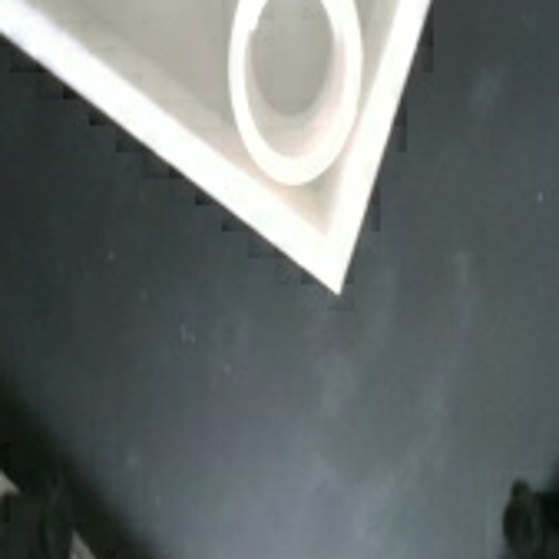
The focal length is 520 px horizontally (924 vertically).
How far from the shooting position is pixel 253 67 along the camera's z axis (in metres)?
0.142

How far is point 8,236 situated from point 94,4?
51 mm

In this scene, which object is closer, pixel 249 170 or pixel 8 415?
pixel 249 170

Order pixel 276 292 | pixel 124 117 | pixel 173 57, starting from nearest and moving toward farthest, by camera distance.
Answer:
pixel 124 117
pixel 173 57
pixel 276 292

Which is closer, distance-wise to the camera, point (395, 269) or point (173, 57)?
point (173, 57)

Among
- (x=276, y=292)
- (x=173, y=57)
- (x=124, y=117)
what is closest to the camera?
(x=124, y=117)

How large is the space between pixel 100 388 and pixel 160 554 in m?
0.040

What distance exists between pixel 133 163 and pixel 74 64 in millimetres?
37

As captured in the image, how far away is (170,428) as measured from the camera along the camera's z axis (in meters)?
0.174

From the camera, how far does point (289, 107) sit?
14.9 centimetres

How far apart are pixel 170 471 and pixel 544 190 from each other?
12.9 cm

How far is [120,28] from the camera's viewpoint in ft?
0.473

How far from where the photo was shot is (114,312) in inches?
6.52

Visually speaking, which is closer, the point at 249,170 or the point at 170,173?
the point at 249,170

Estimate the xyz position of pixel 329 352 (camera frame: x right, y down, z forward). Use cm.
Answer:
(1.6, 1.3, 17.1)

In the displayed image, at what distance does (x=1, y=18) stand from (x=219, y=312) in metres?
0.078

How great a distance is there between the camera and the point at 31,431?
17.2 cm

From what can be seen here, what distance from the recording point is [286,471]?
0.179m

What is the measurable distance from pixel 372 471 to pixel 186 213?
7.9cm

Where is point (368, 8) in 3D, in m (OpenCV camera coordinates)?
(0.025, -0.043, 0.146)

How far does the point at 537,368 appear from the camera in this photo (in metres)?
0.175

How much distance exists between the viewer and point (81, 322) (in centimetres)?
16.6

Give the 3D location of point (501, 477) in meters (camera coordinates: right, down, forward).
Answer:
(0.075, 0.038, 0.182)
